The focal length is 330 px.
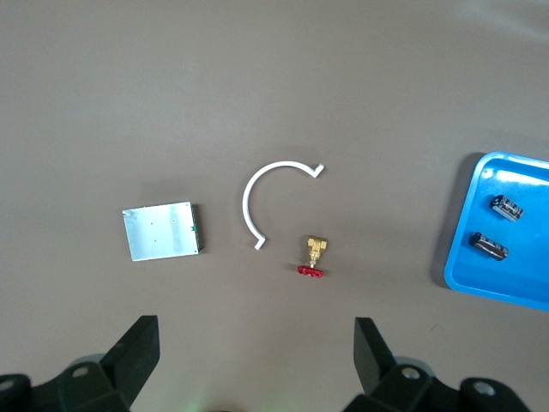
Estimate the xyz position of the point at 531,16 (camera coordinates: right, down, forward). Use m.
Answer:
(0.442, -0.335, 0.576)

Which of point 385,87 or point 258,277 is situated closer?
point 385,87

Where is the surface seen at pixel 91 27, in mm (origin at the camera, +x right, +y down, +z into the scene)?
(-341, -335, 605)

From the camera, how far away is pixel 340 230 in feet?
2.100

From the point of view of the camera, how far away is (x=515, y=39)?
582 millimetres

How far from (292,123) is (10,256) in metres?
0.628

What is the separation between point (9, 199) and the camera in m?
0.654

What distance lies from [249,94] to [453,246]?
0.466 m

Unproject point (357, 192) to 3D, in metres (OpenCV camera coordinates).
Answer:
(0.151, -0.032, 0.629)

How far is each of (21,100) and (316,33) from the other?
1.865ft

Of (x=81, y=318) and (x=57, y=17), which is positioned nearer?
(x=57, y=17)

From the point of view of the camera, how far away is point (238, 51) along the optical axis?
602 mm

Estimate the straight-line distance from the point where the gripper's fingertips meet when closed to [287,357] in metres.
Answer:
0.570

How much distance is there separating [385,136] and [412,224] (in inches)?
6.84

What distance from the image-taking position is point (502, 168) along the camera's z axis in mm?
611

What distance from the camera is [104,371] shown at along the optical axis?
0.109 metres

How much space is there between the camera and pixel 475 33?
0.583 metres

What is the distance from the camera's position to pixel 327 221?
25.15 inches

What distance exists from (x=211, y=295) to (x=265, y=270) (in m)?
0.122

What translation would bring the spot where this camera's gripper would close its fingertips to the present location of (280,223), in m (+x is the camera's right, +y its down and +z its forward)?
(0.016, -0.035, 0.478)

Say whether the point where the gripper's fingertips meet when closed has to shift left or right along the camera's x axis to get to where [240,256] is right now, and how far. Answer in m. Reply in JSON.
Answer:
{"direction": "left", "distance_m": 0.062}

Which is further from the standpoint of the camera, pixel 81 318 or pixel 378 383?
pixel 81 318

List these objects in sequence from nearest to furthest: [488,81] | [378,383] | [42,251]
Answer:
[378,383]
[488,81]
[42,251]

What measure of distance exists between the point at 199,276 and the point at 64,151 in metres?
0.356

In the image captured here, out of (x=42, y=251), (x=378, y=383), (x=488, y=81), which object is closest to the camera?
(x=378, y=383)

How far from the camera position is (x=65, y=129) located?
0.632 metres

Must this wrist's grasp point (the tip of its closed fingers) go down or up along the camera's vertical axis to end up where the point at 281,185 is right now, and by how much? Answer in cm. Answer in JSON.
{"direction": "up", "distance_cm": 10.7}
